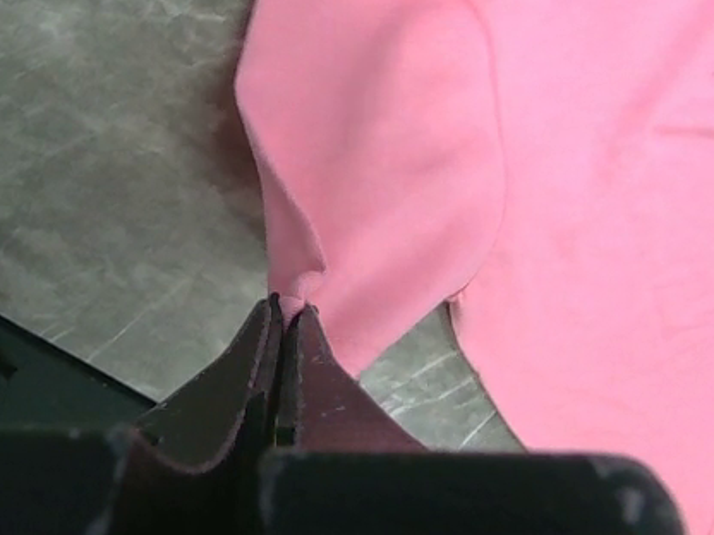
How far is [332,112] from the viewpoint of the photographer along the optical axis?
0.235 metres

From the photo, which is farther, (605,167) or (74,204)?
(605,167)

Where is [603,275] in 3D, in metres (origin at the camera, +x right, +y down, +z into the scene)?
(0.132, 0.004, 0.370)

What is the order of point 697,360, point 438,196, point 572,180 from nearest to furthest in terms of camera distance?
point 438,196
point 572,180
point 697,360

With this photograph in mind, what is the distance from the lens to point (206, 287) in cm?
26.6

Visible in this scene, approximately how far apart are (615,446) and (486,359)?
0.544 ft

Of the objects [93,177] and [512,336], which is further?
[512,336]

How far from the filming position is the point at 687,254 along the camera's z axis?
15.62 inches

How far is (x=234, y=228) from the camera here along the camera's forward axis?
25.7 centimetres

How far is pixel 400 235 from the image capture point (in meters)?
0.254

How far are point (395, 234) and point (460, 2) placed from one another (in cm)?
8.6

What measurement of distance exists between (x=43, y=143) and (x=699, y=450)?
0.524 metres

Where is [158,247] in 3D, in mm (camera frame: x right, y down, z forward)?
(-74, -7, 247)

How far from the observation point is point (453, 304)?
0.331 meters

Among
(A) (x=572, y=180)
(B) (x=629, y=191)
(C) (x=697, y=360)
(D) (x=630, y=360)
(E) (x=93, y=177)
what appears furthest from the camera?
(C) (x=697, y=360)

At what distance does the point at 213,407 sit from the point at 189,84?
0.517 feet

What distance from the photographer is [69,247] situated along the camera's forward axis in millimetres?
231

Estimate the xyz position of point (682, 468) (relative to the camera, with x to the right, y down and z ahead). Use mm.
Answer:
(251, 156, 539)

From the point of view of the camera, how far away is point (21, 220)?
217 millimetres

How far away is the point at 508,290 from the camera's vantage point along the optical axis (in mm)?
342

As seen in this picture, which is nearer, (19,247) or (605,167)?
(19,247)

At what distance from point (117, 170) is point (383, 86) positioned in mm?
96

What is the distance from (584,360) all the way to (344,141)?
0.777 ft
